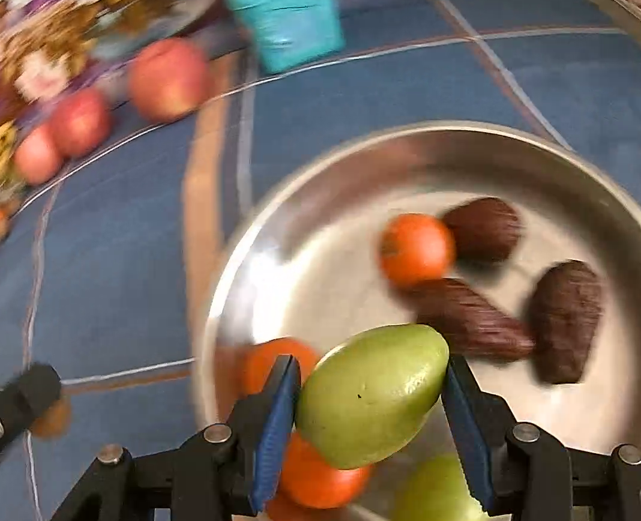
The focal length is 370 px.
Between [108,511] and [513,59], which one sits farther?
[513,59]

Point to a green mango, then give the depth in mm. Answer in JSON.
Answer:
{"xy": [372, 392], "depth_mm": 94}

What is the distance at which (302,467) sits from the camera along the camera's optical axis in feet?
0.430

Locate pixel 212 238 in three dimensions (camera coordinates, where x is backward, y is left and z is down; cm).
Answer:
(-22.5, 6.8, -1.4)

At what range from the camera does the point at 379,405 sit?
93 millimetres

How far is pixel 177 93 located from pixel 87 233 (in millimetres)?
139

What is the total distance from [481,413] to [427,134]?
150 mm

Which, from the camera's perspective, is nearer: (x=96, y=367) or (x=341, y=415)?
(x=341, y=415)

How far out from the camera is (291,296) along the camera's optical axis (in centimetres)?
19.3

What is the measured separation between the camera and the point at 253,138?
251 mm

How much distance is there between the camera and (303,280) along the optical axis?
19.6cm

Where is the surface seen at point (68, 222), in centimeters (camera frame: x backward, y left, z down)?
(-28.9, 24.0, -3.7)

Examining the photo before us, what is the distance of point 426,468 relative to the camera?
123 mm

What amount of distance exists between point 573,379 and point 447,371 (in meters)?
0.078

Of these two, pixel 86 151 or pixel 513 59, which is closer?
pixel 513 59

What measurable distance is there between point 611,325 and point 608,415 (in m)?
0.046

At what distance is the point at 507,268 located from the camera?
0.563 ft

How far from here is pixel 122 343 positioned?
0.217 metres
